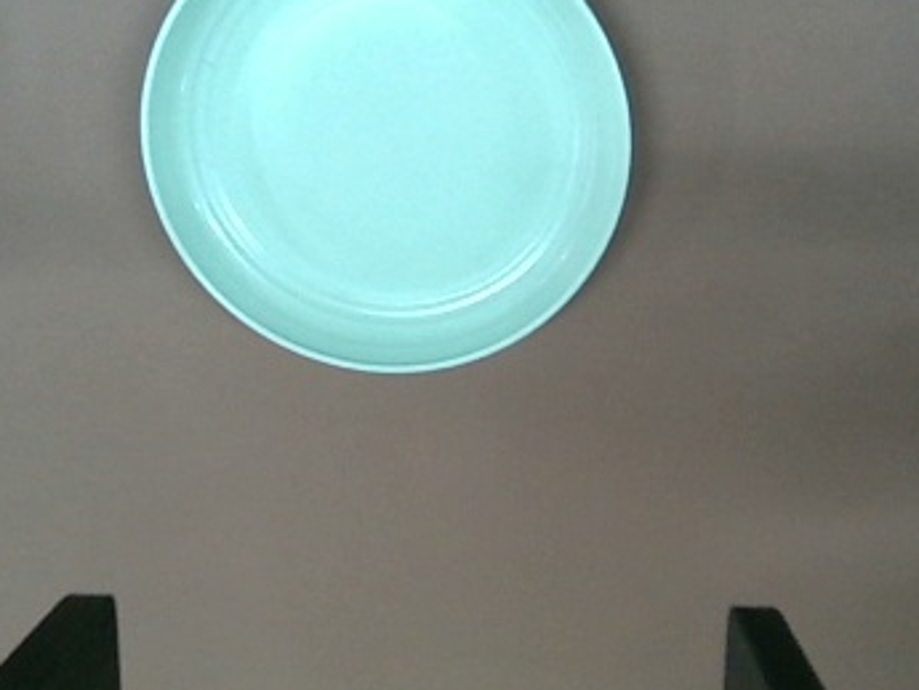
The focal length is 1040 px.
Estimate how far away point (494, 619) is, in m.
0.54
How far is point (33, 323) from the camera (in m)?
0.48
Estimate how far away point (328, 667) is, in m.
0.55
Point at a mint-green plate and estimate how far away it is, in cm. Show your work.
Location: (387, 142)
Endpoints: (142, 134), (629, 134)
Size in pixels = 629 - 142 = 487 px
Actual size: about 19.8 cm
Depth = focal length * actual size / size in pixels = 1040 * 19.8 / 487 = 42.3 cm
